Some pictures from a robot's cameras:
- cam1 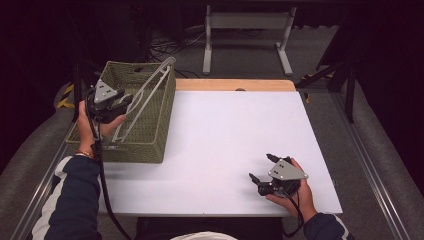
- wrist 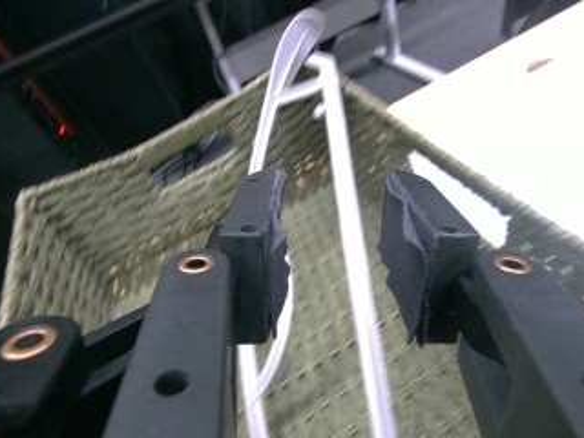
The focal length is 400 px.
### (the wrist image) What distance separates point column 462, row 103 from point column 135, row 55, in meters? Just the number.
1.354

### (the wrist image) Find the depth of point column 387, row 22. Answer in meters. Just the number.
1.664

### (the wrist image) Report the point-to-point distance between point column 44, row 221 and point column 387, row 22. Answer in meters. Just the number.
1.693

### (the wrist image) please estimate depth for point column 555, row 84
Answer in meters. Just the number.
0.404

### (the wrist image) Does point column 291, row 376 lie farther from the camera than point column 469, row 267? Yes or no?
Yes.

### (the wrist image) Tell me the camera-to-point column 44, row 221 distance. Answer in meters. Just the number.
0.322

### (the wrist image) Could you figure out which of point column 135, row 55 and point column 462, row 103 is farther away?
point column 135, row 55

